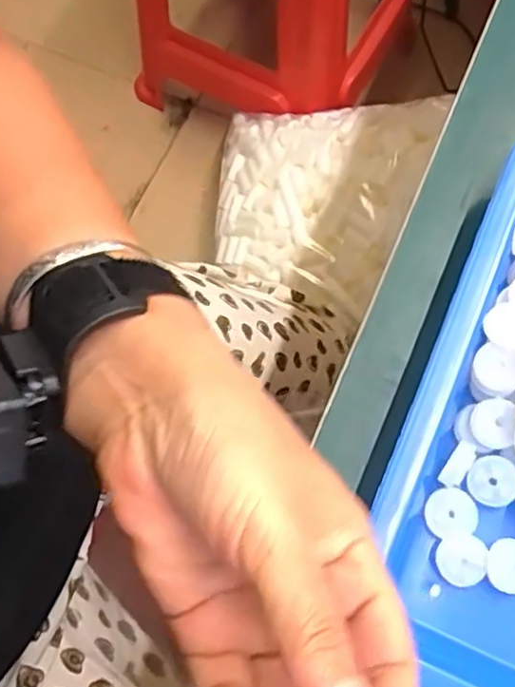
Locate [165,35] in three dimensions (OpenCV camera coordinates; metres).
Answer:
(-0.148, -0.500, 1.101)

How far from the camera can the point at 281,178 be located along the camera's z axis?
94.5 cm

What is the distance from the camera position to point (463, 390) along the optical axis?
11.93 inches

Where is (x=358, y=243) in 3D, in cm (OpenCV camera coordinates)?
(13.4, -13.2, 89.7)

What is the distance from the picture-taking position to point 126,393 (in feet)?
0.733

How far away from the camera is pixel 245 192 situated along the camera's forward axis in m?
0.981

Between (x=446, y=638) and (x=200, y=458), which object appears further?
(x=446, y=638)

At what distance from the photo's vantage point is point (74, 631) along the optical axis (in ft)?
1.538

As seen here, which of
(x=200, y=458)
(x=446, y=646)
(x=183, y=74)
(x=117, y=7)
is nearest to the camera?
(x=200, y=458)

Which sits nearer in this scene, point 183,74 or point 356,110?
point 356,110

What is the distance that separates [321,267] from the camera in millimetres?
910

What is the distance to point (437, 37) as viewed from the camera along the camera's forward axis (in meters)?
1.394

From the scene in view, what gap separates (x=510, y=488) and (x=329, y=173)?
738 mm

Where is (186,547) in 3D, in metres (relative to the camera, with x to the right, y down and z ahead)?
(-0.023, 0.067, 0.221)

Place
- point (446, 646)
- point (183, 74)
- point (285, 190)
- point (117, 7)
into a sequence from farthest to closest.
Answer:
point (117, 7)
point (183, 74)
point (285, 190)
point (446, 646)

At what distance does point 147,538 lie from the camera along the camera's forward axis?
21.8 cm

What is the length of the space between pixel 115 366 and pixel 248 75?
971 mm

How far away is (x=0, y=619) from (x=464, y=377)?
274mm

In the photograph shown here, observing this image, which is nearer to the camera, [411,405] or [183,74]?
[411,405]

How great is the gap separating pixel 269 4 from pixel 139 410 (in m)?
1.435

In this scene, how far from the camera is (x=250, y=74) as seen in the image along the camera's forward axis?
1093 mm

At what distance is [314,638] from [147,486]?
6.9 centimetres

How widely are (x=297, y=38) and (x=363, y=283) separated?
1.276 feet
